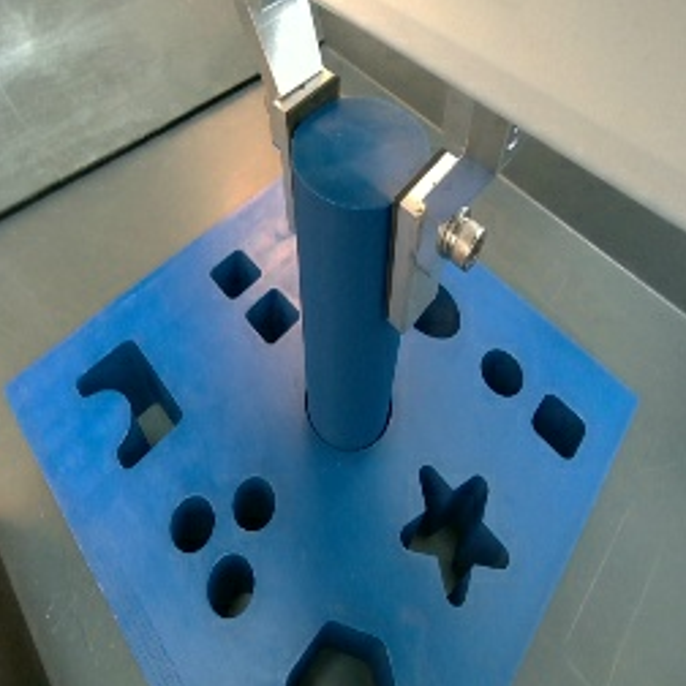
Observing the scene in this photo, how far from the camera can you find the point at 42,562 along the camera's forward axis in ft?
0.690

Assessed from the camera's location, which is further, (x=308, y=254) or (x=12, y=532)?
(x=12, y=532)

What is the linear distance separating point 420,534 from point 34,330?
263 mm

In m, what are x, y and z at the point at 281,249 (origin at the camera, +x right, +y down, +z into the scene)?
(-0.036, -0.042, 0.252)

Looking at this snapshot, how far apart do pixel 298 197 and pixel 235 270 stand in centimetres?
14.8

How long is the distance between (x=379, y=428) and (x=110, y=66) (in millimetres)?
337

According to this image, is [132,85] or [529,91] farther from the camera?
[132,85]

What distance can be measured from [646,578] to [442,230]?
212 millimetres

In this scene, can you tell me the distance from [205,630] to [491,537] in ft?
0.397

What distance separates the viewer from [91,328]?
21.7 cm

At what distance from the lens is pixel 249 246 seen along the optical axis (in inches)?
9.90

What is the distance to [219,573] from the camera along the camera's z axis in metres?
0.173

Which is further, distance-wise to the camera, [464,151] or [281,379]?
[281,379]

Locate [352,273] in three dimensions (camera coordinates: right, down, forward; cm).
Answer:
(0.3, -1.5, 12.1)

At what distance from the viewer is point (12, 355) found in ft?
0.866

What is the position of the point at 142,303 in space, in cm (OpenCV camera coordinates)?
(-10.8, -1.6, 22.7)

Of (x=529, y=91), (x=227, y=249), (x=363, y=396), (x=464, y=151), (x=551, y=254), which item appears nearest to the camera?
(x=529, y=91)

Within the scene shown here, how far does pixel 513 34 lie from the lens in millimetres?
73

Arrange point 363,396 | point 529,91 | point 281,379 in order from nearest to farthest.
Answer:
point 529,91 < point 363,396 < point 281,379

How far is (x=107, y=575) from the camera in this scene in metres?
0.164

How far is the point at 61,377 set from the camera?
0.666 feet

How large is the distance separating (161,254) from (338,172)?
0.239 metres

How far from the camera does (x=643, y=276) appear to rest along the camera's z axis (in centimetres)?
32.8
